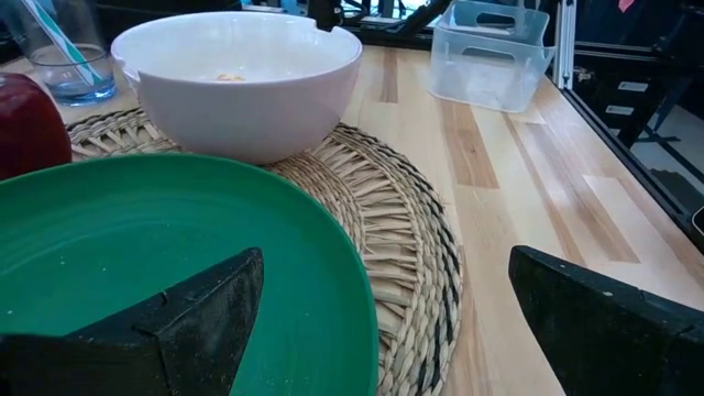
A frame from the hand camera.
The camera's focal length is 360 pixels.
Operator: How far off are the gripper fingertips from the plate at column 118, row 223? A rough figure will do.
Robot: 20cm.
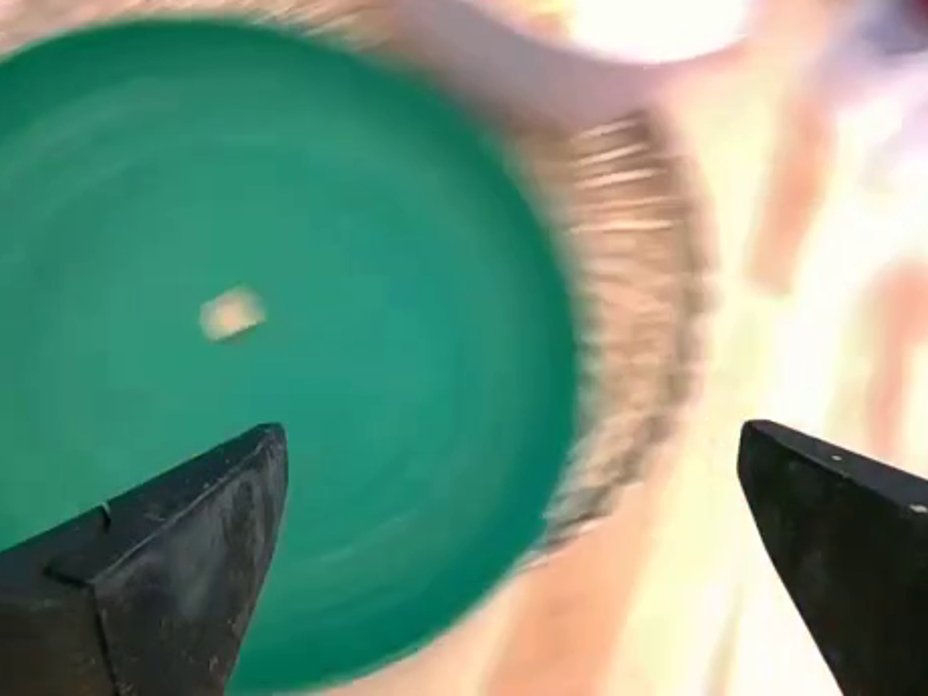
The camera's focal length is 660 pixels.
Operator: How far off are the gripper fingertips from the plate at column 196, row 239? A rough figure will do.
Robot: 20cm.
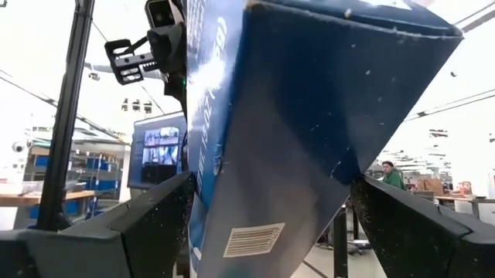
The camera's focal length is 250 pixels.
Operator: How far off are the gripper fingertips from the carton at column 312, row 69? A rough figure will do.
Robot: 6cm.
